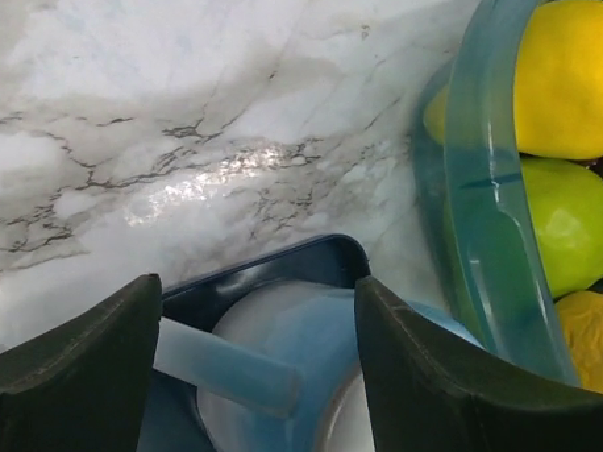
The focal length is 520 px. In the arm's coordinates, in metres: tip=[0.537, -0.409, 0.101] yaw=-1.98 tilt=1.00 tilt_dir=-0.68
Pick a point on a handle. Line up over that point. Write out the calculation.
Handle: at (262, 382)
Going straight down, the gripper lands at: (197, 280)
Gap right in the picture ≈ 0.000 m
Gap up in the picture ≈ -0.025 m
Picture right, in the arm's axes = (cos(yaw), sin(yaw)) = (cos(-1.98), sin(-1.98)) = (-0.398, -0.917)
Picture up, in the arm's axes = (-sin(yaw), cos(yaw)) = (0.917, -0.398)
Move = gap right · picture right + gap up · picture up = 0.000 · (-0.398, -0.917) + (-0.025) · (0.917, -0.398) = (-0.023, 0.010) m
Goal = tip + move = (0.537, -0.409) + (-0.023, 0.010) = (0.514, -0.399) m
Length of the move = √((-0.023)² + 0.010²) = 0.025 m
Lined up already (within 0.02 m)? 0.025 ≥ 0.02, so no
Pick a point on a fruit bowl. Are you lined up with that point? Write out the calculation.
Fruit bowl: at (475, 214)
Going straight down, the gripper lands at: (197, 280)
Gap right in the picture ≈ 0.081 m
Gap up in the picture ≈ 0.024 m
Picture right, in the arm's axes = (cos(yaw), sin(yaw)) = (cos(-1.98), sin(-1.98)) = (-0.398, -0.917)
Picture up, in the arm's axes = (-sin(yaw), cos(yaw)) = (0.917, -0.398)
Move = gap right · picture right + gap up · picture up = 0.081 · (-0.398, -0.917) + 0.024 · (0.917, -0.398) = (-0.010, -0.084) m
Goal = tip + move = (0.537, -0.409) + (-0.010, -0.084) = (0.527, -0.493) m
Length of the move = √((-0.010)² + (-0.084)²) = 0.085 m
Lined up (within 0.02 m)? 0.085 ≥ 0.02, so no
